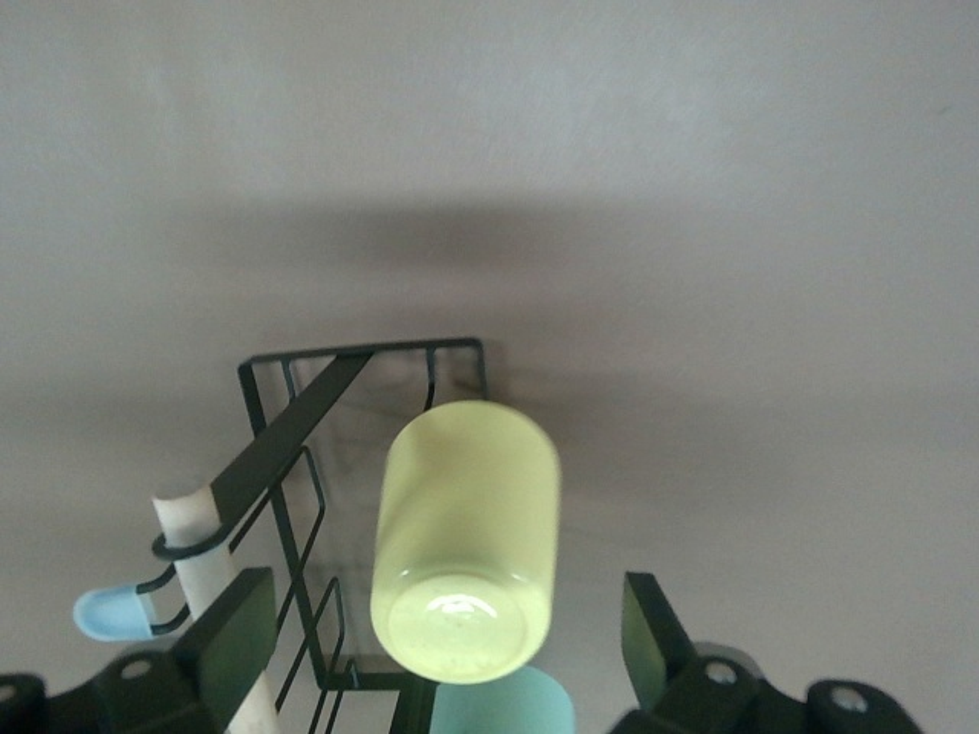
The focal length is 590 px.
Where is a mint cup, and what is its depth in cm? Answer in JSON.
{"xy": [505, 710], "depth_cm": 27.5}
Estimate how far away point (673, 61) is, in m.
0.27
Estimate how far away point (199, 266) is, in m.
0.31
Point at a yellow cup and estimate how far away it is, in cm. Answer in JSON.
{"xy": [467, 535], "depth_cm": 19.2}
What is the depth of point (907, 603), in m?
0.35
